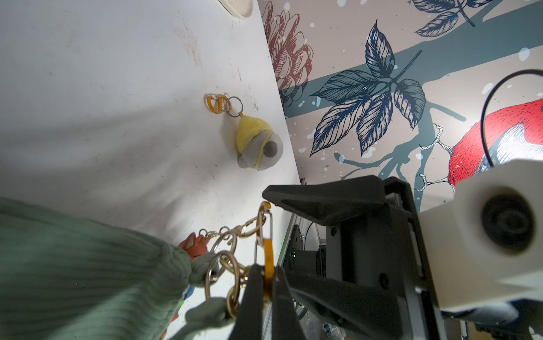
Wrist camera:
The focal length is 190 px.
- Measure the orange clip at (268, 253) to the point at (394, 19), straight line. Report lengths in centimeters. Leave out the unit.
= 60
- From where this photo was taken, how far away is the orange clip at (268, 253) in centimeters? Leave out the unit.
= 10
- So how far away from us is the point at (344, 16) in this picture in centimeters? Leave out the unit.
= 49
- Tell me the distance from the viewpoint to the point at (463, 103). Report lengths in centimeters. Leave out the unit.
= 48
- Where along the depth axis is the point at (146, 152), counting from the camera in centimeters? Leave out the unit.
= 16
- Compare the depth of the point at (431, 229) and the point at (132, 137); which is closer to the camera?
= point at (431, 229)
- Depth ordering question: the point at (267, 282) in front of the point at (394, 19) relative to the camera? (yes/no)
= yes
